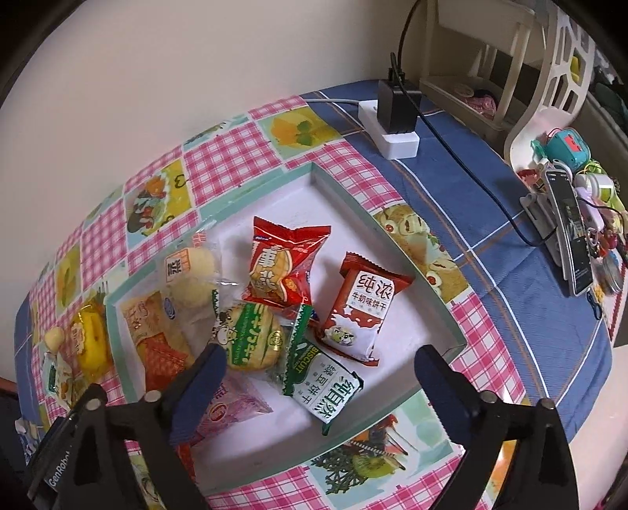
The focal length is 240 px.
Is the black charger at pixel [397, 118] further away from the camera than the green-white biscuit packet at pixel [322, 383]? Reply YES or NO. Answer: YES
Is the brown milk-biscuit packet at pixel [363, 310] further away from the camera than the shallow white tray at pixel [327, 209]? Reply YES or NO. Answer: NO
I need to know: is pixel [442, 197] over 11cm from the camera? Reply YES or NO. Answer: YES
